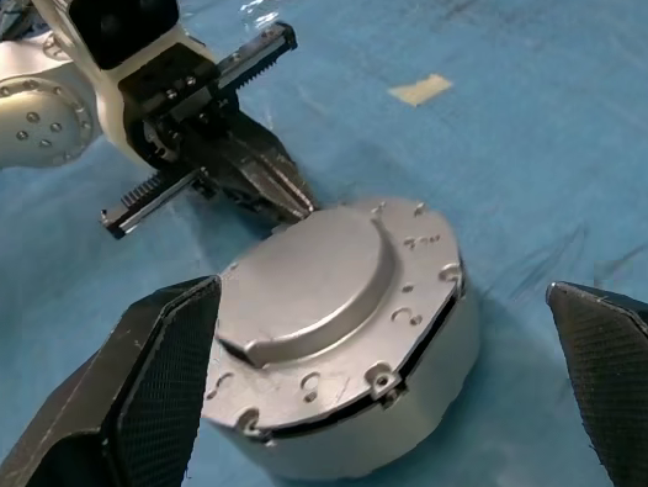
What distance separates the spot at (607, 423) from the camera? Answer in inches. about 3.1 inches
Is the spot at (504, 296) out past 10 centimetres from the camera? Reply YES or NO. YES
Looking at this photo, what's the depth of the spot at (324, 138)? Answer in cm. about 25.8 centimetres
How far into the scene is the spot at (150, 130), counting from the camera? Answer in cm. about 20.4 centimetres
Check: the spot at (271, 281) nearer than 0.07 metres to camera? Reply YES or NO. NO
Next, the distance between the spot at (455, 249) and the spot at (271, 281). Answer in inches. about 2.1 inches
